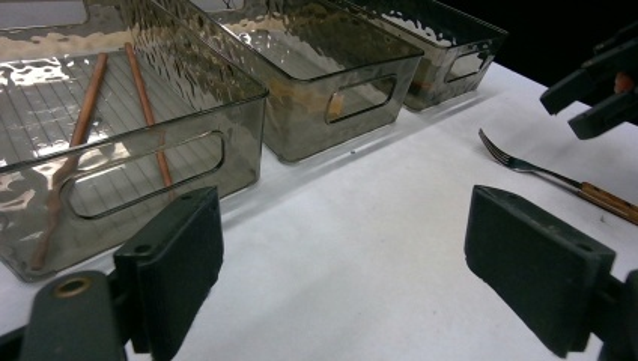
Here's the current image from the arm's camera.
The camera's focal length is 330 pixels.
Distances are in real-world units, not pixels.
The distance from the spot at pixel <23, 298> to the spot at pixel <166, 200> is 8.1 cm.
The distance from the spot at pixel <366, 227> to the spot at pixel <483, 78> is 37.3 cm.
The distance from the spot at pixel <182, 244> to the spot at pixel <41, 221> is 12.6 cm.
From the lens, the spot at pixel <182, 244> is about 7.0 cm away.
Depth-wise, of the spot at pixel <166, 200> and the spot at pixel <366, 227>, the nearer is the spot at pixel <166, 200>.
